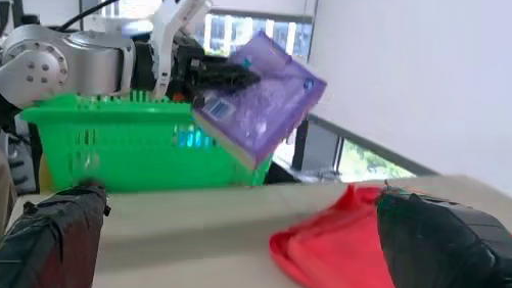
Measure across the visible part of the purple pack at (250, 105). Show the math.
True size ≈ 12.2 cm
Opposite edges: (220, 141), (293, 57)
Size in the image = √((293 - 220)² + (141 - 57)²) = 111 px
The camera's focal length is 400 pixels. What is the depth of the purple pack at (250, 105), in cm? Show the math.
Distance from the camera = focal length · true size / size in the image = 400 · 12.2 / 111 = 44.0 cm
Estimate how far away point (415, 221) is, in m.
0.082
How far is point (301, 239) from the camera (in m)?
0.452
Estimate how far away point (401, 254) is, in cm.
8.7
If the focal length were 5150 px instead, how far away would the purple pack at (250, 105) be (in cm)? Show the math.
Distance from the camera = focal length · true size / size in the image = 5150 · 12.2 / 111 = 566.0 cm
